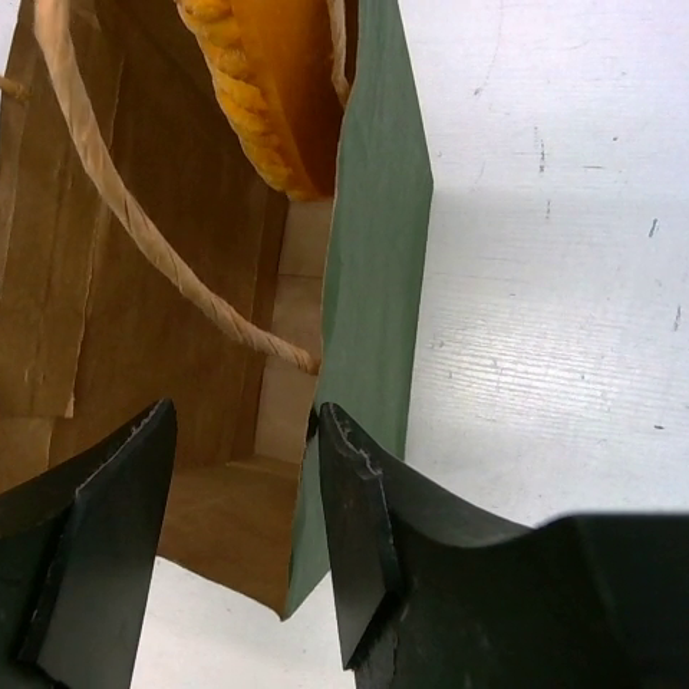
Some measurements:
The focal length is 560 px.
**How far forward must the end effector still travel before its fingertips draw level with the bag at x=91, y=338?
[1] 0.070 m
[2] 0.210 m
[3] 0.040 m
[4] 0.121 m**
[1] 0.070 m

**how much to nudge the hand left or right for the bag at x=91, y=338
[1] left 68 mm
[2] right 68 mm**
[1] left 68 mm

